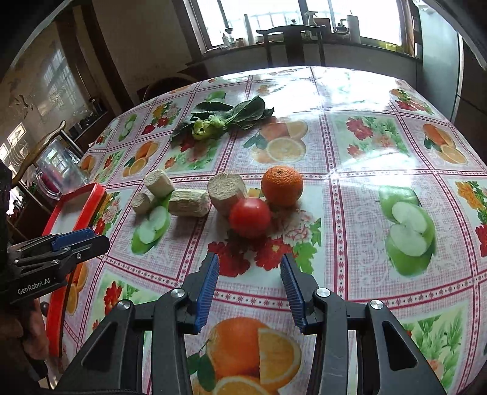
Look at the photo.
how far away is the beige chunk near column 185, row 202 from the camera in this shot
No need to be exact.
16 centimeters
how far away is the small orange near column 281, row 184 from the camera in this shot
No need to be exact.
15 centimeters
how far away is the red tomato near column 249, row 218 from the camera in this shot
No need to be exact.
13 centimeters
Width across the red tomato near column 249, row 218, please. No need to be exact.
3 centimeters
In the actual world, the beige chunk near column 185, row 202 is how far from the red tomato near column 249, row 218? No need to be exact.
7 centimeters
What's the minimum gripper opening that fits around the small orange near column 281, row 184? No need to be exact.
3 centimeters
